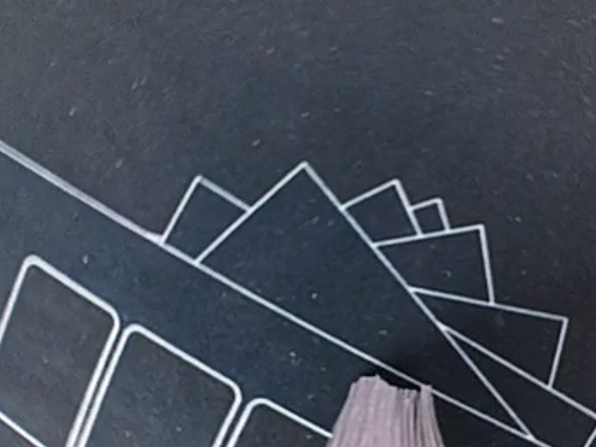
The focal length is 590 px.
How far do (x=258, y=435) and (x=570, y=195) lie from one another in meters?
0.091

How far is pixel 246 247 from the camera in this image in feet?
0.441

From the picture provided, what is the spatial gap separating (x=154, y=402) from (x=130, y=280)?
1.19 inches

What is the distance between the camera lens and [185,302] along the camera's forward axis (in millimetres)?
136

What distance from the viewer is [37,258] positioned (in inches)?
5.73

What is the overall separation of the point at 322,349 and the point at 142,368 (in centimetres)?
4.5

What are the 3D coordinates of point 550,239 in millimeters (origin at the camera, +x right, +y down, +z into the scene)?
(56, 3, 121)

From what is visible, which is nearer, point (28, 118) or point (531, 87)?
point (531, 87)

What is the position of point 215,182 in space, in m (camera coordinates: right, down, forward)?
(-0.019, -0.010, 0.137)

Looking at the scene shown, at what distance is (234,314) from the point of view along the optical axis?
13.4 centimetres

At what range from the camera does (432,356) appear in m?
0.125

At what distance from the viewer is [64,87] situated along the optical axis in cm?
14.8

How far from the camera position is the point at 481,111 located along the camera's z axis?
4.97 inches

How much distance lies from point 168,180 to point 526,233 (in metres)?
0.084

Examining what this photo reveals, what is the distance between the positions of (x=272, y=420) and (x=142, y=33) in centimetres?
10.1

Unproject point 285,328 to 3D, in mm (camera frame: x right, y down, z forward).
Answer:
(-3, 24, 131)

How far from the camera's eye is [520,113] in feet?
0.409

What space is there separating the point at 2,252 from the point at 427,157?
11.4 centimetres

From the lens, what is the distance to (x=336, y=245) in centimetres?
13.1

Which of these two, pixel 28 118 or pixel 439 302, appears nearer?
pixel 439 302

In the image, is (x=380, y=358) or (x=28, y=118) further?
(x=28, y=118)
